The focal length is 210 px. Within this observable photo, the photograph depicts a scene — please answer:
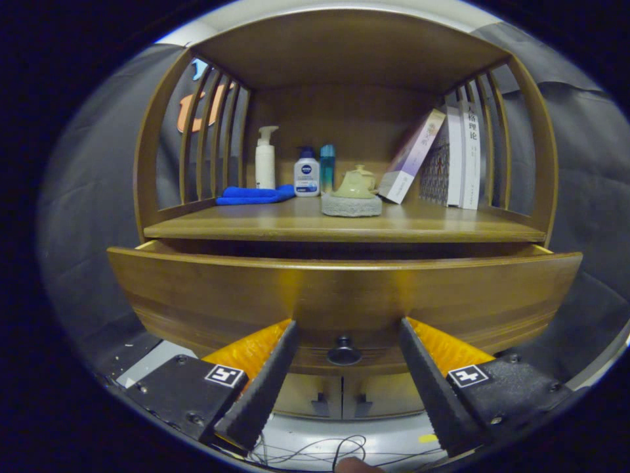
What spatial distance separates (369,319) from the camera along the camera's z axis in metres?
0.14

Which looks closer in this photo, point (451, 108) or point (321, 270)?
point (321, 270)

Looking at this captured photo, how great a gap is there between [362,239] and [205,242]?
171mm

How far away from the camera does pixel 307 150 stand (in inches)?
18.33

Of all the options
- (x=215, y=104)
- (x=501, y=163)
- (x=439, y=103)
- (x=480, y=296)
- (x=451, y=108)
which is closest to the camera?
(x=480, y=296)

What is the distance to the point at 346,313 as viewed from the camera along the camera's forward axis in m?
0.14

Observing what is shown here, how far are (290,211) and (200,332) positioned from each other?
20.9 centimetres

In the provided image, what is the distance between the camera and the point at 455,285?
120 mm

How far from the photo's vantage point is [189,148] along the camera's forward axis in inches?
11.07

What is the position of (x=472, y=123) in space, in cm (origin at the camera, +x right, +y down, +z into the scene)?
(29.4, -26.2, 26.5)

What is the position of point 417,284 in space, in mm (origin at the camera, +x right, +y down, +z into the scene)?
(65, 36, 123)

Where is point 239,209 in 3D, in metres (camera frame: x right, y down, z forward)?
(-0.126, -0.049, 0.329)

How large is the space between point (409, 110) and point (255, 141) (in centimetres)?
41.7

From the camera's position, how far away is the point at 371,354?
0.482ft

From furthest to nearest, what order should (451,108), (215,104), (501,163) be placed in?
(215,104) → (451,108) → (501,163)

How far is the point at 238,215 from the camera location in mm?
278

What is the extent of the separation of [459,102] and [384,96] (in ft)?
0.70

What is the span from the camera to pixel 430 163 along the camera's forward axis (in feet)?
1.33

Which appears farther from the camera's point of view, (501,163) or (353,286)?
(501,163)

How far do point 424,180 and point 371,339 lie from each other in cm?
45.2

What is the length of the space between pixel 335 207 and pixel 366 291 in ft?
0.44

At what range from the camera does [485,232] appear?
0.17 meters
